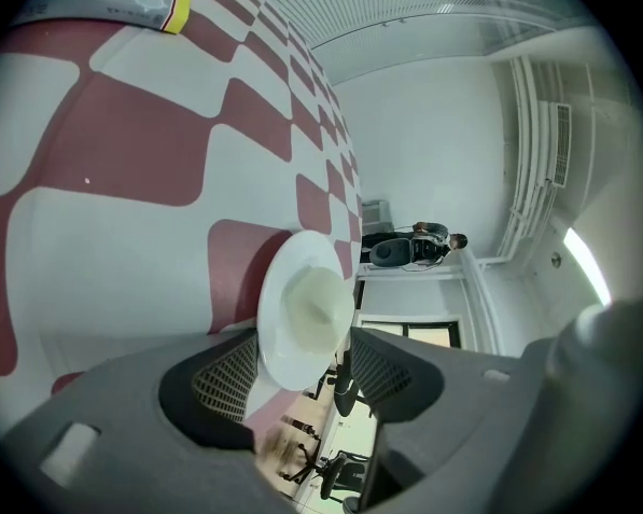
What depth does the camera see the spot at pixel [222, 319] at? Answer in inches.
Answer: 3 in
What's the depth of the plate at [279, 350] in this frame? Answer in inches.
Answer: 5 in
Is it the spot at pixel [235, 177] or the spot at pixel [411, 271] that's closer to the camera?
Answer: The spot at pixel [235, 177]
